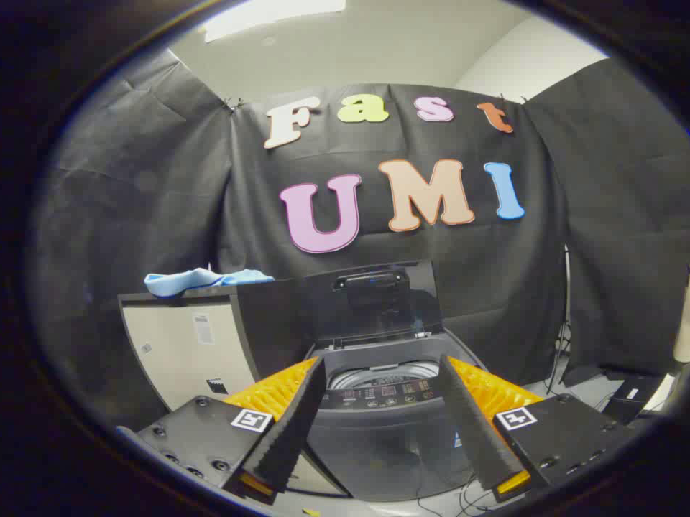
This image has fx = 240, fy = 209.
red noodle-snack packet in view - no
nearer item, point (352, 323) vs point (281, 306) - point (281, 306)
washing machine lid (x, y) - (371, 297)
